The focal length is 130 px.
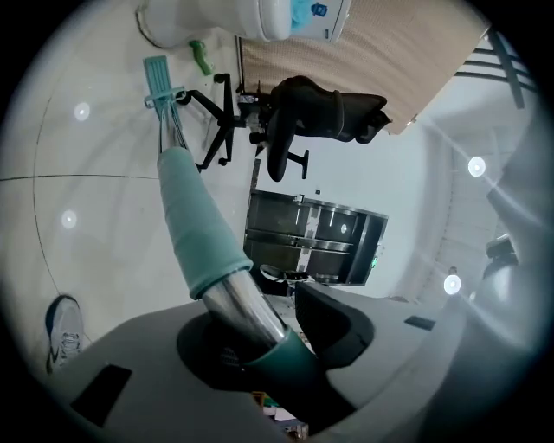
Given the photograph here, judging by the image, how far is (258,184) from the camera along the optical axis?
244.1 cm

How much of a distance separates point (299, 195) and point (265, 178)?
0.727m

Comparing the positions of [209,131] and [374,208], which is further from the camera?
[374,208]

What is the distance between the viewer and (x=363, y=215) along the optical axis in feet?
8.606

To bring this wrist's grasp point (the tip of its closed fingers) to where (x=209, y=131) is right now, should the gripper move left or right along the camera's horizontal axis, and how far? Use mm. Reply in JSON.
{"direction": "left", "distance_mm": 448}

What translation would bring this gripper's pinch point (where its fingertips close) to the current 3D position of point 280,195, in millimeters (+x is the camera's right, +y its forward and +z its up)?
(59, 2409, 528)

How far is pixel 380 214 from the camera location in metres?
2.543

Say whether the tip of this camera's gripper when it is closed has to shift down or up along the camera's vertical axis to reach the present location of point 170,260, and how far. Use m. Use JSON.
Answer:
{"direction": "down", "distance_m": 0.155}

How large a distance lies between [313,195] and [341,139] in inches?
60.13

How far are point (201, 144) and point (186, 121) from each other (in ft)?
0.604

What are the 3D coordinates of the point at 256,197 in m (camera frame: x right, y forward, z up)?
(-0.408, 2.522, 0.443)

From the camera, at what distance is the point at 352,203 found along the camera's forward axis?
2.513 m

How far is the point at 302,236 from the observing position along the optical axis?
2747 millimetres

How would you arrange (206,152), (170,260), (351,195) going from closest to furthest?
(170,260), (206,152), (351,195)

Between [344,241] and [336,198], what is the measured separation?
3.442 ft

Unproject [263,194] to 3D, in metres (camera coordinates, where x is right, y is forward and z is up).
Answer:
(-0.271, 2.512, 0.508)

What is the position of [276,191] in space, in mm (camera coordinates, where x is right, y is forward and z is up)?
(-17, 2473, 550)

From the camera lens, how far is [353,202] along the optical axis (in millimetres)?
2507

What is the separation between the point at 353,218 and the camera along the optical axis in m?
2.661

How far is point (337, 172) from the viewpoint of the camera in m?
2.346

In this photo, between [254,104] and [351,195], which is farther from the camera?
[351,195]

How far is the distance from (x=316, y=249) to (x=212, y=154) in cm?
266.2

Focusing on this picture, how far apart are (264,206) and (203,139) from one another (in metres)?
1.923

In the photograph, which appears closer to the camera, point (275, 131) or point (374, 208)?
point (275, 131)

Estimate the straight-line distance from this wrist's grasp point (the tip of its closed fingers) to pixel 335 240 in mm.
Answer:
3003

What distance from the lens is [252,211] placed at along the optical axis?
8.528ft

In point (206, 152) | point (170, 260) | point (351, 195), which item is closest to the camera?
point (170, 260)
